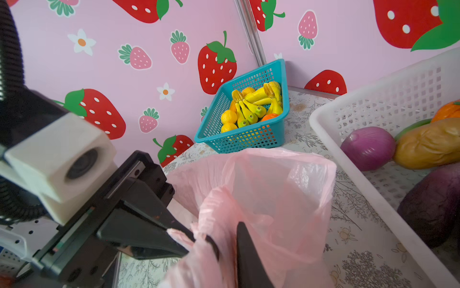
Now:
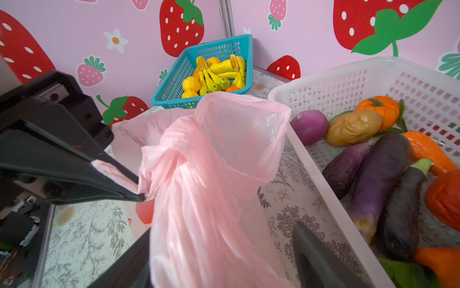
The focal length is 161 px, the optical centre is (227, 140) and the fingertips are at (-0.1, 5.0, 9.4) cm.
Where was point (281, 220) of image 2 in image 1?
[349, 270]
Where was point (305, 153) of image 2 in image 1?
[366, 184]
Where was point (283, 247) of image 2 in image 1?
out of view
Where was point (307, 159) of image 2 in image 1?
[370, 191]
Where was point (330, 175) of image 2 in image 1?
[412, 211]
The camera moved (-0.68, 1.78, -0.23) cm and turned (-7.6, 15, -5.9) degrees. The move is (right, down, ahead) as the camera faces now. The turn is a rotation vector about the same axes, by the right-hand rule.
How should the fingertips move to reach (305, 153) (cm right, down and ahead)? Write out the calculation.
Match in image 1: (366, 184)
Lens distortion: small, but non-square pixels can throw off triangulation
Depth ≈ 22.1 cm
Right of the camera = (x - centre x) × depth / focal length = (305 - 227) × 22.1 / 161 = 10.7 cm
Down from the camera = (y - centre y) × depth / focal length = (153 - 140) × 22.1 / 161 = 1.8 cm
From the fingertips = (right, down, depth) - fingertips = (10.7, 1.8, 22.1) - (-0.1, 5.0, 9.4) = (10.8, -3.2, 12.7) cm
Between the fingers? no
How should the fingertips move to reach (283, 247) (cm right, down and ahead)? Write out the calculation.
Match in image 1: out of view, so can't triangulate
Depth ≈ 24.7 cm
Right of the camera ≈ 8.7 cm
Down from the camera ≈ 15.3 cm
From the fingertips = (right, down, depth) - fingertips = (8.7, 15.3, 24.7) - (-0.1, 5.0, 9.4) = (8.8, 10.3, 15.3) cm
Between the fingers? no
